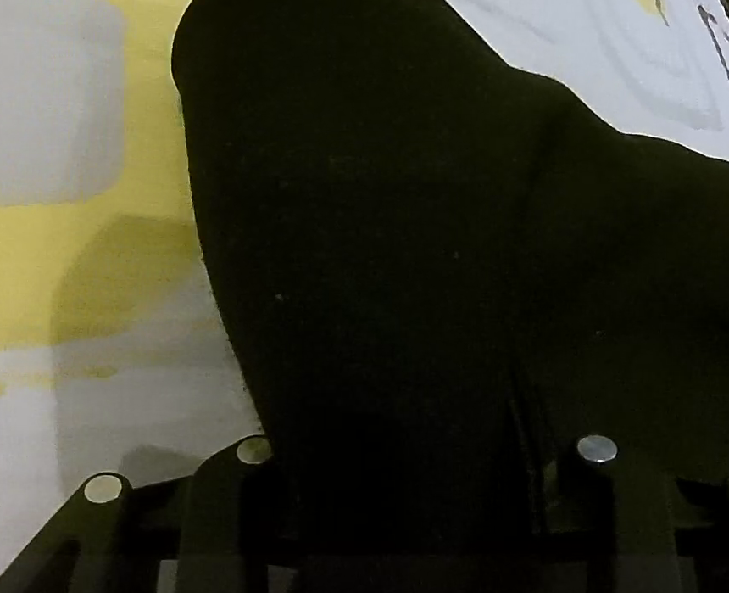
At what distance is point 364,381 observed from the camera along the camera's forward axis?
0.297ft

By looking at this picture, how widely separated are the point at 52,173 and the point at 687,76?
49.3cm

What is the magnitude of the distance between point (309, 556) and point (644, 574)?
4.8 cm

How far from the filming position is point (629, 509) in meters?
0.064

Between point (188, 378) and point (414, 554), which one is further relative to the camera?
point (188, 378)

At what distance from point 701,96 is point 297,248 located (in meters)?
0.471

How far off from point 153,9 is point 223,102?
47 mm

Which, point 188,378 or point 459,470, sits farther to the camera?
point 188,378

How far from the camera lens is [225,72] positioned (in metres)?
0.110

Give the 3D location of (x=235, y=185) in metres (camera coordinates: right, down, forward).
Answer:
(-0.027, -0.022, 0.105)

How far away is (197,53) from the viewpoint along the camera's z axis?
11.2 centimetres

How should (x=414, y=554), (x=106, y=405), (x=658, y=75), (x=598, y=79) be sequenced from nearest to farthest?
(x=414, y=554)
(x=106, y=405)
(x=598, y=79)
(x=658, y=75)

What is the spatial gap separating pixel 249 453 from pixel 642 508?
6.3cm

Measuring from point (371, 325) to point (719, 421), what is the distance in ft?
0.577

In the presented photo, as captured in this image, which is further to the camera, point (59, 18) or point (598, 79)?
point (598, 79)

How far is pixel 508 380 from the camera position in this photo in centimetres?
9.9

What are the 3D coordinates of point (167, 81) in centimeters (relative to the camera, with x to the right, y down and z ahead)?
(-5.3, -5.4, 12.2)

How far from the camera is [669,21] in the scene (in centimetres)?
40.2

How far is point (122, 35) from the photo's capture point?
0.116 metres

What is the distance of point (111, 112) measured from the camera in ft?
0.369

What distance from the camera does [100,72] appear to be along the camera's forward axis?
0.112 metres

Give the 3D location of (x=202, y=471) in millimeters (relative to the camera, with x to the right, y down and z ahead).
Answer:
(-27, 29, 81)

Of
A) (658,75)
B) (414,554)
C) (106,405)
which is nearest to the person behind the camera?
(414,554)
